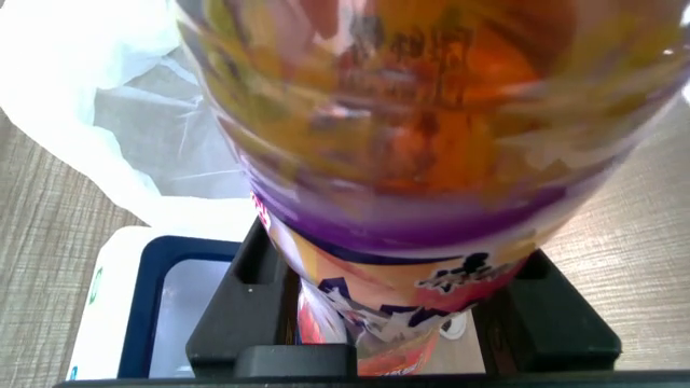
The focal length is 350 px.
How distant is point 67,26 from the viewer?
18.0 cm

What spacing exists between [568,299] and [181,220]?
0.169 metres

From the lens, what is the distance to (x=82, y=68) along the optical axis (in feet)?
0.644

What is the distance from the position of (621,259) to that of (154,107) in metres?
0.393

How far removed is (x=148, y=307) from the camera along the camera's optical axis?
158 millimetres

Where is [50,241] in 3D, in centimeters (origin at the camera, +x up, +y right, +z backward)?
(-2.6, -16.2, -19.2)

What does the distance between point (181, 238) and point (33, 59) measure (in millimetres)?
108

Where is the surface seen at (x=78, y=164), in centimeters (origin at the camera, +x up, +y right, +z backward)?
(1.5, -12.9, -16.9)

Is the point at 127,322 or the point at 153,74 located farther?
the point at 153,74

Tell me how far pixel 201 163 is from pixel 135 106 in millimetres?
56

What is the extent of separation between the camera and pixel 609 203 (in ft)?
1.018

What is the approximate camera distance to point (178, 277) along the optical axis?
170 millimetres

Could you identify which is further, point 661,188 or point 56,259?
point 661,188

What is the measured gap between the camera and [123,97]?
232mm

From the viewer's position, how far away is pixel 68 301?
0.614ft

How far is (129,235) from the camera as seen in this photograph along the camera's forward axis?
0.553 feet

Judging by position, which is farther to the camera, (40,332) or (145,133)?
(145,133)
